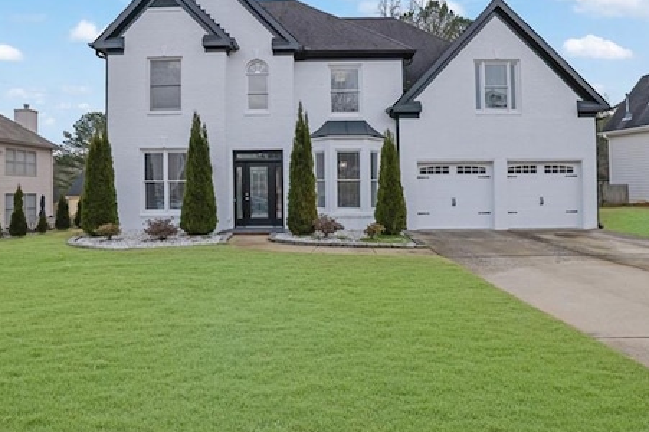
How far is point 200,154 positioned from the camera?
14972 millimetres

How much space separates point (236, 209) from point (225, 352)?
12128 millimetres

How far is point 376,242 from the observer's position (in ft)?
45.1

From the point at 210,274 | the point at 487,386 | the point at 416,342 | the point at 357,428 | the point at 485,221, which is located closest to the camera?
the point at 357,428

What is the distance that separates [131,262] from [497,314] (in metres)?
7.23

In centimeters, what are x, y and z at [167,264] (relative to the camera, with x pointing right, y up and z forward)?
(-311, -95, 1039)

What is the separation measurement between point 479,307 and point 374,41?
1246cm

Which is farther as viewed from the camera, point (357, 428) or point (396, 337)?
point (396, 337)

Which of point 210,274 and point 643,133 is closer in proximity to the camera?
point 210,274

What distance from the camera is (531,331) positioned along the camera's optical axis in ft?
20.1

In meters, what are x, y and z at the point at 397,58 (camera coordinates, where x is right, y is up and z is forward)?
(2.41, 5.21, 17.37)

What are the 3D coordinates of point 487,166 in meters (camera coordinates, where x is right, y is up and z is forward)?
(5.34, 1.65, 17.66)

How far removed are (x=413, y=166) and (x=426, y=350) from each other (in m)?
12.4

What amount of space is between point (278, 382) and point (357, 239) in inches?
390

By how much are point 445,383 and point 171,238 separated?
11.7 m

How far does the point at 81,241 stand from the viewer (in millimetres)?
14661

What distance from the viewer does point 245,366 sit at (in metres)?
4.85

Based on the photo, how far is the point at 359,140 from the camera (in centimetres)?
1629

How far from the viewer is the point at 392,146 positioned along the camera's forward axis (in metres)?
15.0

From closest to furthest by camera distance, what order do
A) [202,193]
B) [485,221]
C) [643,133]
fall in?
[202,193] < [485,221] < [643,133]

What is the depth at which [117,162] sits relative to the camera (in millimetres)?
16220

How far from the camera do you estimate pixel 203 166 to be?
15.0 metres

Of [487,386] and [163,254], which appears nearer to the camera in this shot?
[487,386]
